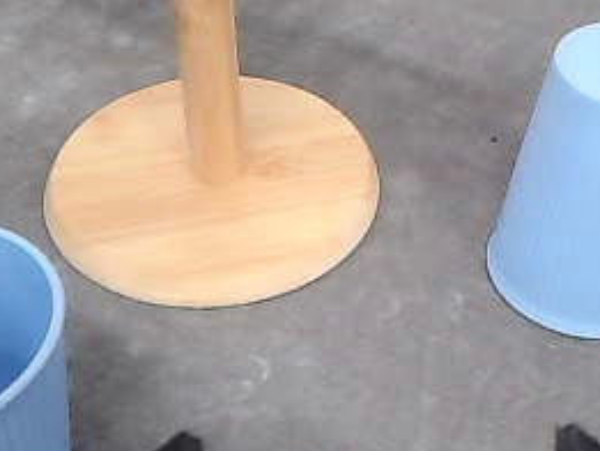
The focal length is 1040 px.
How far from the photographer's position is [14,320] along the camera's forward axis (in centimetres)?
33.2

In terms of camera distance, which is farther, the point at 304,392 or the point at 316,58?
the point at 316,58

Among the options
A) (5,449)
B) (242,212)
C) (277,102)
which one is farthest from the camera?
(277,102)

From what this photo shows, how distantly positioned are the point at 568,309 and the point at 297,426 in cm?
11.8

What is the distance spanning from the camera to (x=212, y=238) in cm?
44.7

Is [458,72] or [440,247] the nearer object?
[440,247]

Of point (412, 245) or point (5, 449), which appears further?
point (412, 245)

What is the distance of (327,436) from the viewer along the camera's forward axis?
0.387 m

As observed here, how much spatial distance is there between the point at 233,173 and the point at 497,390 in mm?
152

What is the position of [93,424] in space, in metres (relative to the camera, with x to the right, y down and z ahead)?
(-0.076, 0.074, 0.395)

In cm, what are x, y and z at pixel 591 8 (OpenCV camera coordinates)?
(17.2, -12.8, 60.0)

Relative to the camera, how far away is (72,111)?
1.747 ft

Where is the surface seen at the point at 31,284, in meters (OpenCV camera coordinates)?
(-0.079, 0.017, 0.314)

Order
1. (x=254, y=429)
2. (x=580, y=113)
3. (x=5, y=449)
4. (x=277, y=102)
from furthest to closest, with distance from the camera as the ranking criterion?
(x=277, y=102) > (x=254, y=429) > (x=580, y=113) > (x=5, y=449)

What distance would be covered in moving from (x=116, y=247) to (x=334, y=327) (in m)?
0.099

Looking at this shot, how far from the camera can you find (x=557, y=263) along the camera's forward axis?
40.2 centimetres

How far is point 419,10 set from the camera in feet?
1.967

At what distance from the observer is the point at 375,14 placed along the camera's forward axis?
0.596 metres

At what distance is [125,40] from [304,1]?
0.348 ft

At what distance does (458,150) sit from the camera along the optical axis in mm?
508

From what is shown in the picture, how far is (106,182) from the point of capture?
0.471 metres

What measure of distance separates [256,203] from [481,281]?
0.105 m

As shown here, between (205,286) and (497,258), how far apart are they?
4.86 inches
